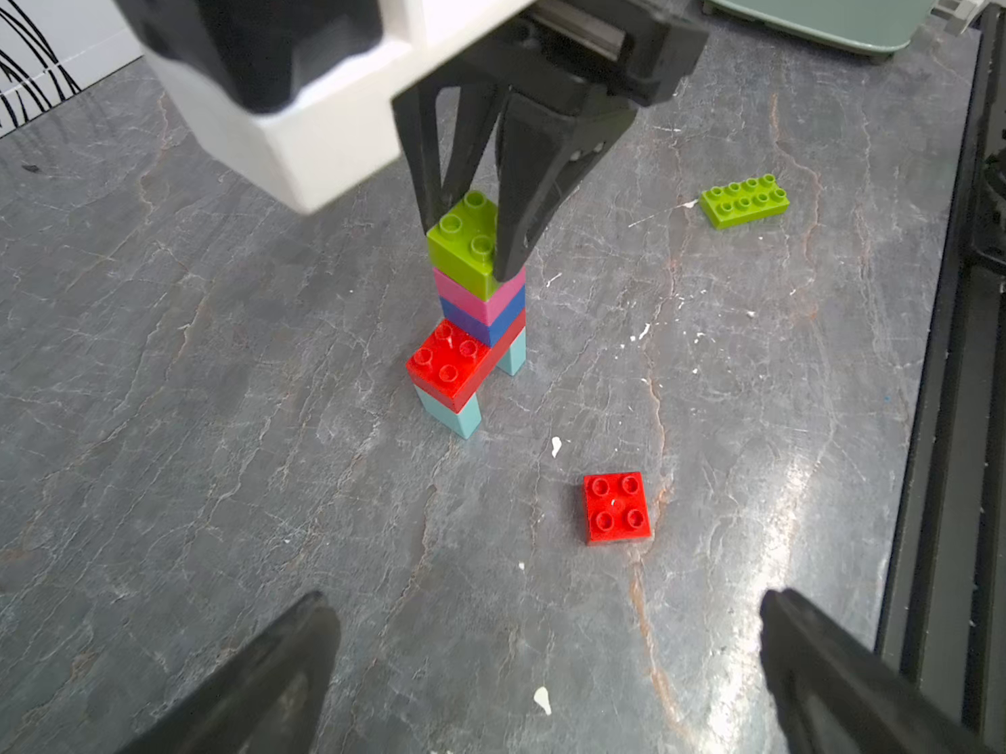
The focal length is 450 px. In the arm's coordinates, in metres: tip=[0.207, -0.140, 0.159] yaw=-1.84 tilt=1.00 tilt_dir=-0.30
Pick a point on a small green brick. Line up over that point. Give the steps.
Small green brick: at (752, 200)
Where the gripper would land: (536, 624)
Offset right in the picture ≈ 0.169 m
Offset up in the picture ≈ 0.272 m
Picture right, in the arm's axes = (cos(yaw), sin(yaw)) = (cos(-1.84), sin(-1.84)) = (-0.266, -0.964)
Picture up, in the arm's axes = (-sin(yaw), cos(yaw)) = (0.964, -0.266)
Move = offset right × picture right + offset up × picture up = 0.169 × (-0.266, -0.964) + 0.272 × (0.964, -0.266) = (0.217, -0.235) m
Target = tip + move = (0.207, -0.140) + (0.217, -0.235) = (0.424, -0.375) m
Length of the move = √(0.217² + (-0.235)²) = 0.320 m
Lined up before the move (within 0.02 m)? 0.320 ≥ 0.02, so no
